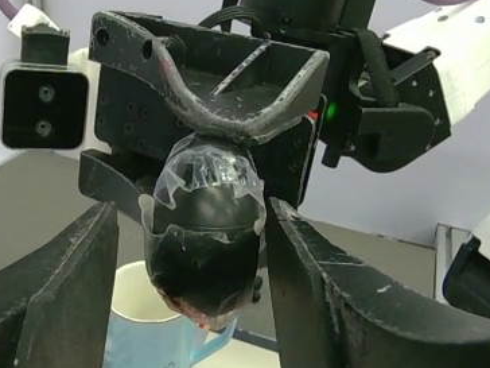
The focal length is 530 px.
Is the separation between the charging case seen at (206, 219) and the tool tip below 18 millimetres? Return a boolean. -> false
